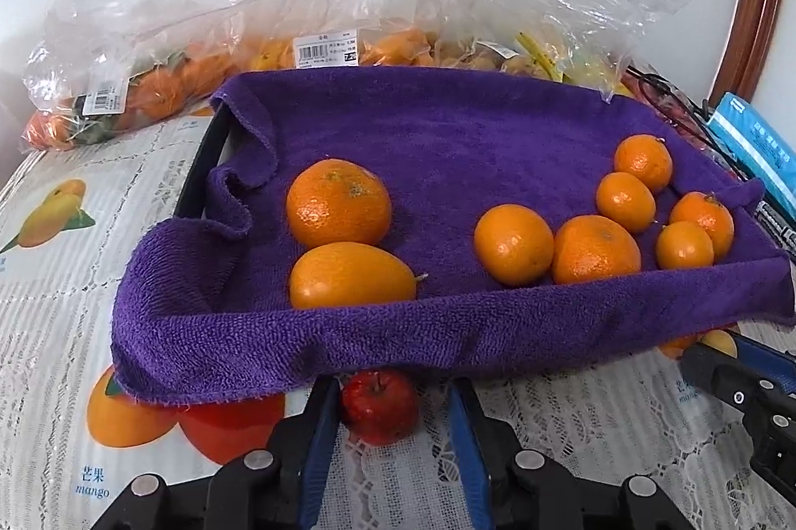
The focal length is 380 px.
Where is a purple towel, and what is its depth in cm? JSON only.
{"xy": [462, 137], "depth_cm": 23.4}
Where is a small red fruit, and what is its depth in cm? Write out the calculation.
Location: (378, 406)
Edges: (342, 408), (419, 408)
Size in the image = 419 - 342 = 77 px
True size: about 2.3 cm
Distance = focal length * true size / size in the image = 380 * 2.3 / 77 = 11.4 cm
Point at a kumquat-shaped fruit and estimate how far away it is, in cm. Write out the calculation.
Location: (350, 283)
Edges: (289, 277), (411, 271)
Size in the image = sqrt((411 - 289)^2 + (277 - 271)^2) = 122 px
True size: about 4.1 cm
Distance = focal length * true size / size in the image = 380 * 4.1 / 122 = 12.8 cm
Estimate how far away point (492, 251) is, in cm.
14.3
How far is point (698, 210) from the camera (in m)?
0.164
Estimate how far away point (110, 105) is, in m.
0.202
